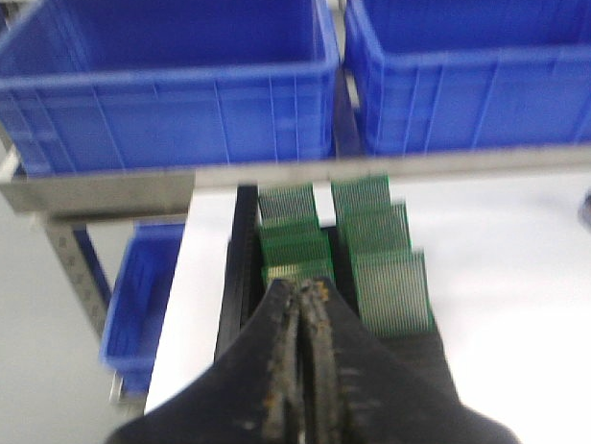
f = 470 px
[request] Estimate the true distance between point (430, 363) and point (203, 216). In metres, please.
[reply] 0.335m
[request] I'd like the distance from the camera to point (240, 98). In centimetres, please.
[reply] 55.4cm
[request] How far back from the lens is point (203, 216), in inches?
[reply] 23.7in
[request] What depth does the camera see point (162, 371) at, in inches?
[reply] 17.0in
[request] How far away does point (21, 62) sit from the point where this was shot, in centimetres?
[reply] 62.2cm
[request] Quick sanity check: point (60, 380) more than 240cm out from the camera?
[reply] no
